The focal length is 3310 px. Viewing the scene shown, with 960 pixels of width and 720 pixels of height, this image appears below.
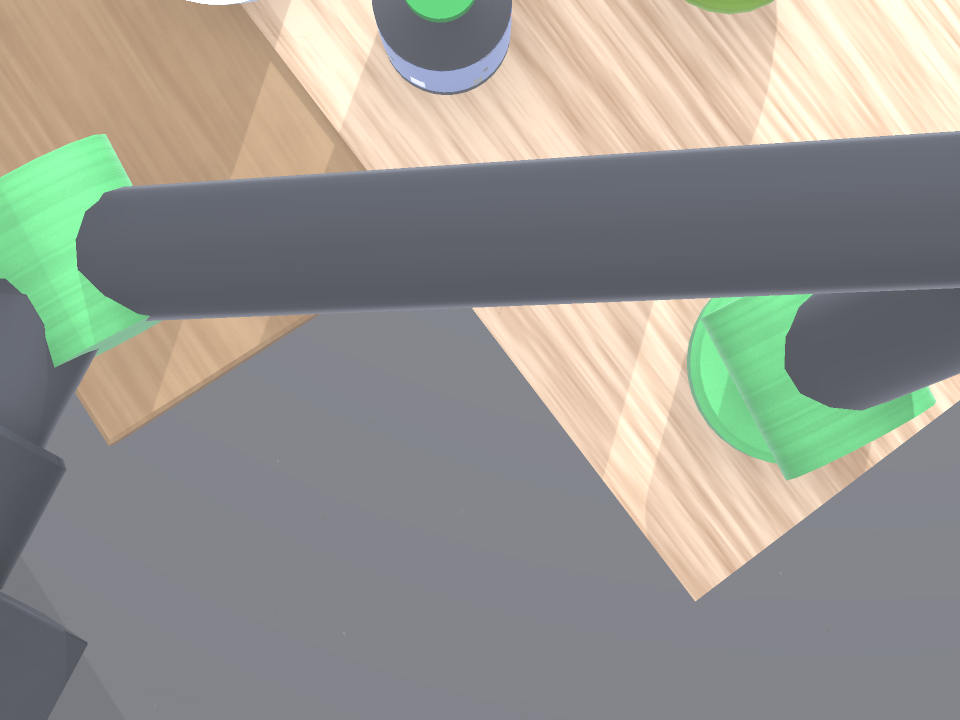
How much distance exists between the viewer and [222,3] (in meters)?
1.334

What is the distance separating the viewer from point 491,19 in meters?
1.304

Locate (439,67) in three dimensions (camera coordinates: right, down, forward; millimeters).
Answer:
(-16, -117, 1319)

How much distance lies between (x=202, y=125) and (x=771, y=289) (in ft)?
1.342

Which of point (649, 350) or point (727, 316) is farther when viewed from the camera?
point (649, 350)

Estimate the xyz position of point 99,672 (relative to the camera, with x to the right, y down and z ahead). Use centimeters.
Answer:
(-26.6, 21.9, 231.4)

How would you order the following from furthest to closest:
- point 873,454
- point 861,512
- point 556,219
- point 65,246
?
point 861,512
point 873,454
point 65,246
point 556,219

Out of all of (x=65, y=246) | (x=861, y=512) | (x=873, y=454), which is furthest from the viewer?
(x=861, y=512)

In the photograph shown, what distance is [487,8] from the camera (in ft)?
4.254

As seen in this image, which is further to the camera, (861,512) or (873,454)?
(861,512)

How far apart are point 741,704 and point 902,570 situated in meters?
0.146

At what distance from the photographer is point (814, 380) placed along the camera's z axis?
4.111 feet

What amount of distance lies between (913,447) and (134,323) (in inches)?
45.67

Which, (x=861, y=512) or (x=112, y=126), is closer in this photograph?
(x=112, y=126)

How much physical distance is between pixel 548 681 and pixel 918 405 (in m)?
1.066

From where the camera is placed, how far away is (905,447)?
7.590 ft

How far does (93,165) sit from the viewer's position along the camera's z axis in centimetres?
125.0

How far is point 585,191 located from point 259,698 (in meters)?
1.236

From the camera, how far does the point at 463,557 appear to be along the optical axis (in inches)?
91.10

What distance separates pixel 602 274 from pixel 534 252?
0.085ft

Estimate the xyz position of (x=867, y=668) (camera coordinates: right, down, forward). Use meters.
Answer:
(0.271, 0.216, 2.312)

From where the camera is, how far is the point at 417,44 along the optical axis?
4.278 ft

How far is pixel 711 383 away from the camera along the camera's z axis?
4.609ft
